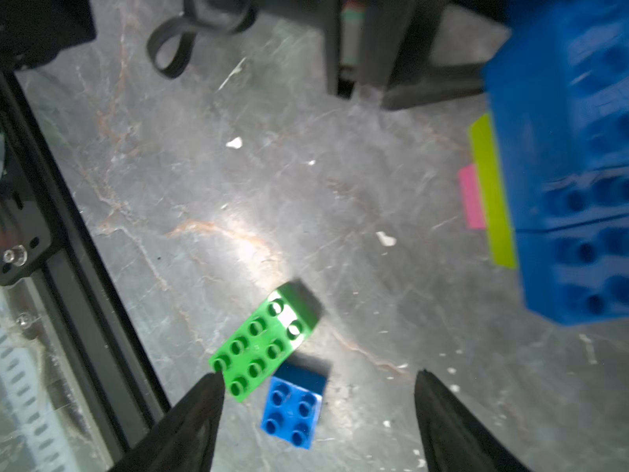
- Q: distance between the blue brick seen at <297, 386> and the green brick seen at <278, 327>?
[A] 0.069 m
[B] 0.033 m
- B
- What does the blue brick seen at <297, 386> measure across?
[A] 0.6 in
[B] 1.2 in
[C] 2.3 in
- B
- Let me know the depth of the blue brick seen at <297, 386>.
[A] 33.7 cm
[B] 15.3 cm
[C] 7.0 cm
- B
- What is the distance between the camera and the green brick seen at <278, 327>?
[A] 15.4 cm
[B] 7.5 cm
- A
